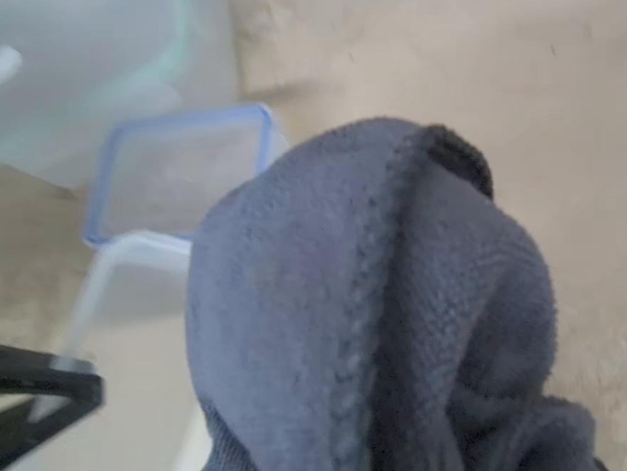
- the surface at (257, 57) distance from lens: 42.9 cm
- the surface at (294, 4) camera range: 42.9 cm
- the surface at (588, 20) to the surface at (608, 152) dist: 9.4 cm
- camera depth of the surface at (588, 20): 29.8 cm
- depth reading for the surface at (29, 439): 25.9 cm
- depth to the surface at (608, 152): 26.5 cm
